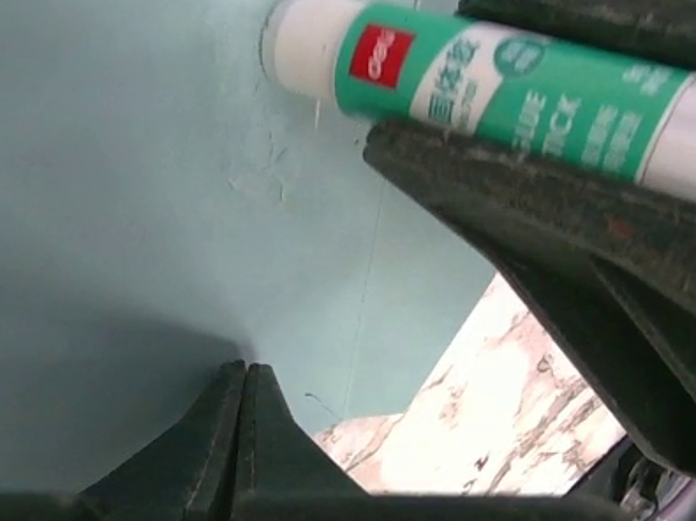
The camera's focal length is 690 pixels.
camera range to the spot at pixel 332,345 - 17.3cm.
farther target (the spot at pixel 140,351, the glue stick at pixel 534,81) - The spot at pixel 140,351.
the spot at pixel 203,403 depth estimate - 11.4cm.
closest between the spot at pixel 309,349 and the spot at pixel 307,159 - The spot at pixel 307,159.
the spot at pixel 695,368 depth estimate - 10.0cm.
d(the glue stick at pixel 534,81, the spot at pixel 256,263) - 6.9cm.
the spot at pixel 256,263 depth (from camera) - 14.2cm.
